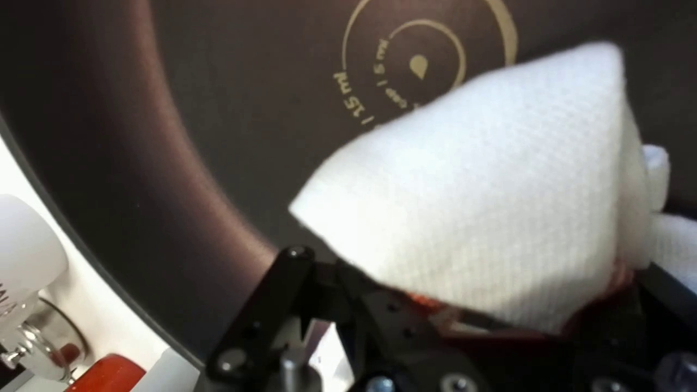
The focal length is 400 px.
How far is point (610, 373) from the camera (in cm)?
7.8
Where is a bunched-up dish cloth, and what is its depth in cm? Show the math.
Position in the image: (490, 191)
Opposite edges: (372, 277), (641, 142)
Span in pixels = sqrt((641 - 372)^2 + (277 - 142)^2) = 301 px
Actual span ≈ 8.4 cm
Depth = focal length * actual span / span in pixels = 400 * 8.4 / 301 = 11.2 cm
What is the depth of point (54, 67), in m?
0.188
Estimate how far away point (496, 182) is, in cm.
10.8
